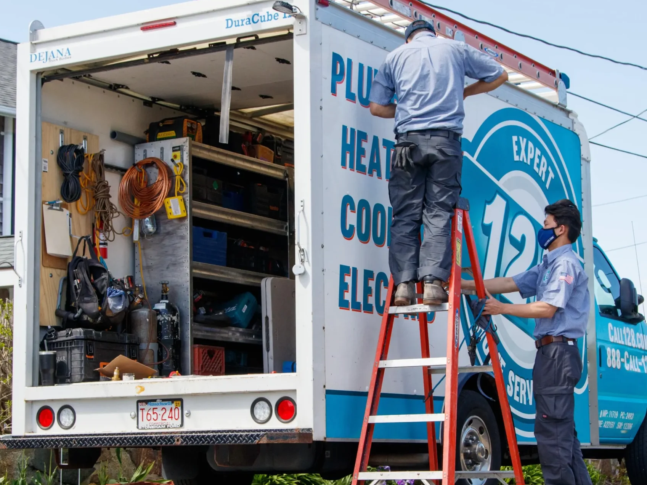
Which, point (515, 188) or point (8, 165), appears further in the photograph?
point (8, 165)

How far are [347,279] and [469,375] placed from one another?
117 cm

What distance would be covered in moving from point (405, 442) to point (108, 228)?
256 centimetres

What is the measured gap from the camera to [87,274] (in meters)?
7.75

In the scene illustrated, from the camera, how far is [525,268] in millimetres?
8498

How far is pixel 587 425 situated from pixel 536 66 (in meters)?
2.65

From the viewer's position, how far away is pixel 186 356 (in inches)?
324

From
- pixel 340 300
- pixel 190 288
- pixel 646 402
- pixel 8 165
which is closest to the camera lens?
pixel 340 300

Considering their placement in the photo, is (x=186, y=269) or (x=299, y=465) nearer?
(x=299, y=465)

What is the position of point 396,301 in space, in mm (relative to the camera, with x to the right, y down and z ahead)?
(407, 328, 6775)

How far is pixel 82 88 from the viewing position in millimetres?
8161

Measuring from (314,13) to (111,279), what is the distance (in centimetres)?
236

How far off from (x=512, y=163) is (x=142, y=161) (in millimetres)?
2550

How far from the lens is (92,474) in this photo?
9.31 metres

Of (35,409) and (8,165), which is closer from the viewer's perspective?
(35,409)

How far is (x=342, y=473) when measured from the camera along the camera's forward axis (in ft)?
23.8

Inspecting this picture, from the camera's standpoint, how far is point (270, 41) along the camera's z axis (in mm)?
7048

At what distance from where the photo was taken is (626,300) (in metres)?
9.46

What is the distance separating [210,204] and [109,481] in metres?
2.41

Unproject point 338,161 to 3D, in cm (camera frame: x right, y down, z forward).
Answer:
(8, -45, 679)

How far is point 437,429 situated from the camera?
7303mm

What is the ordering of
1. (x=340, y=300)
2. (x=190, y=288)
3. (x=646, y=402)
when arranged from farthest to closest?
(x=646, y=402) → (x=190, y=288) → (x=340, y=300)

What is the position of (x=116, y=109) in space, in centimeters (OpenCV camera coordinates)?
(-145, -93, 850)
